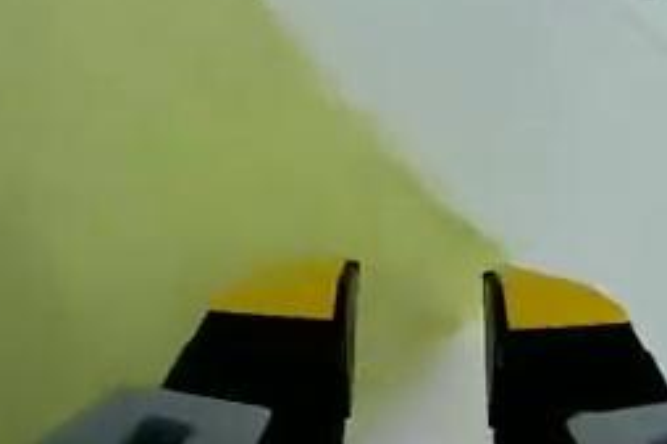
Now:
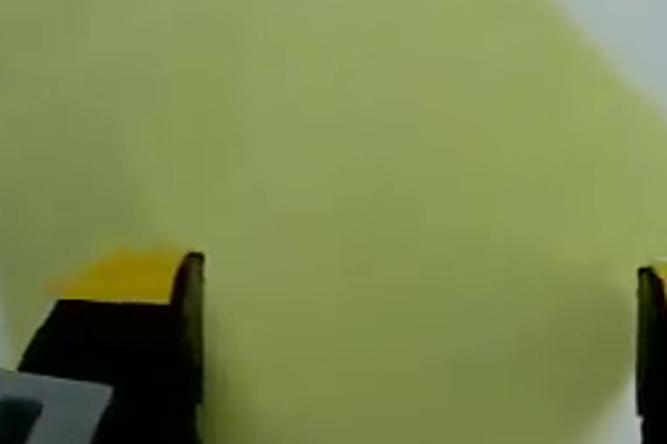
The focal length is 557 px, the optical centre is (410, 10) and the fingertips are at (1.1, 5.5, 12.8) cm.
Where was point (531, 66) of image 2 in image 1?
[228, 83]
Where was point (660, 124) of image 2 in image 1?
[372, 149]
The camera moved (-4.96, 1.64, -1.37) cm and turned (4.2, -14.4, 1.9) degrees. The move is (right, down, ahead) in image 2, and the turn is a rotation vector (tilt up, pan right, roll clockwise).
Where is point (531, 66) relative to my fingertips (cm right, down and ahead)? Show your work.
Same point in image 1: (228, 83)
Lens distortion: small
Without the rotation = (228, 83) rotated by (-4.2, 14.4, -1.9) degrees = (376, 124)
Shift in x = 376 − 531 = -155 px
Pixels from centre = 376 − 410 = -34 px
Depth = (focal length × move right − pixels from centre × move ahead) ÷ shift = (557 × (-4.96) − (-34) × (-1.37)) ÷ (-155) = (-2762.72 − 46.58) ÷ (-155) = -2809.3 ÷ (-155) = 18.1 cm
Right of the camera = (x − centre x) × depth ÷ focal length = (531 − 410) × 18.1 ÷ 557 = 3.9 cm
Down from the camera = (y − centre y) × depth ÷ focal length = (66 − 10) × 18.1 ÷ 557 = 1.8 cm
From the fingertips = (right, down, depth) − fingertips = (3.9, 1.8, 18.1) − (1.1, 5.5, 12.8) = (2.8, -3.7, 5.3) cm
Between the fingers? no
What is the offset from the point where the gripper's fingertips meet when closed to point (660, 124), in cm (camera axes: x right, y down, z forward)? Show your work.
Same point in image 1: (372, 149)
Lens distortion: too large to triangulate
Depth by eye ≈ 17.6 cm
Right of the camera ≈ 8.6 cm
Down from the camera ≈ 3.9 cm
From the fingertips = (right, down, depth) − fingertips = (8.6, 3.9, 17.6) − (1.1, 5.5, 12.8) = (7.5, -1.6, 4.8) cm
Between the fingers? no
